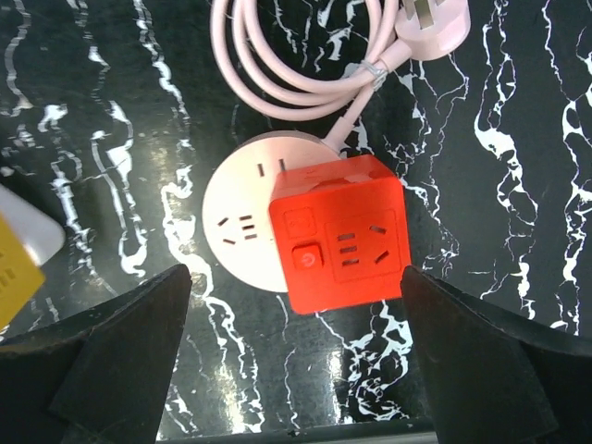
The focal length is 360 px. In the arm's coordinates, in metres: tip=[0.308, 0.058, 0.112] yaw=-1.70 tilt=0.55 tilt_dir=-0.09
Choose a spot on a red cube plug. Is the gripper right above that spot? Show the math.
Red cube plug: pixel (338, 232)
Going straight down, the gripper lands at: (296, 258)
Offset right in the image ≈ 0.018 m
Offset up in the image ≈ 0.011 m
Image right, in the arm's axes = (cos(yaw), sin(yaw)) = (cos(-1.70), sin(-1.70)) = (-0.129, -0.992)
Image up, in the arm's axes = (-sin(yaw), cos(yaw)) = (0.992, -0.129)
Move = offset right * image right + offset up * image up = 0.018 * (-0.129, -0.992) + 0.011 * (0.992, -0.129) = (0.009, -0.019) m
Goal = tip + move = (0.308, 0.058) + (0.009, -0.019) = (0.317, 0.039) m
Length of the move = sqrt(0.009^2 + (-0.019)^2) = 0.021 m
Lined up (within 0.02 m)? 0.021 >= 0.02, so no
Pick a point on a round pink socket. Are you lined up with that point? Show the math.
Round pink socket: pixel (242, 223)
Going straight down, the gripper lands at: (296, 258)
Offset right in the image ≈ -0.035 m
Offset up in the image ≈ -0.003 m
Image right, in the arm's axes = (cos(yaw), sin(yaw)) = (cos(-1.70), sin(-1.70)) = (-0.129, -0.992)
Image up, in the arm's axes = (-sin(yaw), cos(yaw)) = (0.992, -0.129)
Move = offset right * image right + offset up * image up = -0.035 * (-0.129, -0.992) + (-0.003) * (0.992, -0.129) = (0.002, 0.035) m
Goal = tip + move = (0.308, 0.058) + (0.002, 0.035) = (0.310, 0.093) m
Length of the move = sqrt(0.002^2 + 0.035^2) = 0.035 m
Lined up (within 0.02 m)? 0.035 >= 0.02, so no
